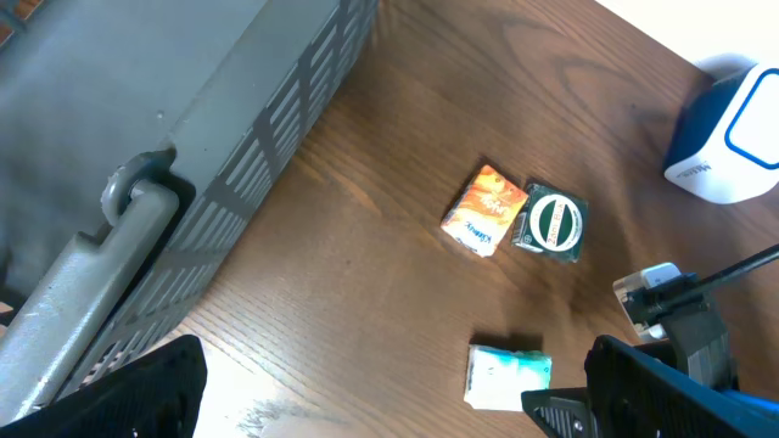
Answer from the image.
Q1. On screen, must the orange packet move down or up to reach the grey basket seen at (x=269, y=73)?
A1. up

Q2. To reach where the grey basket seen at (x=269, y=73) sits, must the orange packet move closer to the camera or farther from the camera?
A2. closer

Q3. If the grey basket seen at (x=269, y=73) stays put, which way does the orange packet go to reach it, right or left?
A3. left

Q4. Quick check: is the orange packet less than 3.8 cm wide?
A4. nope

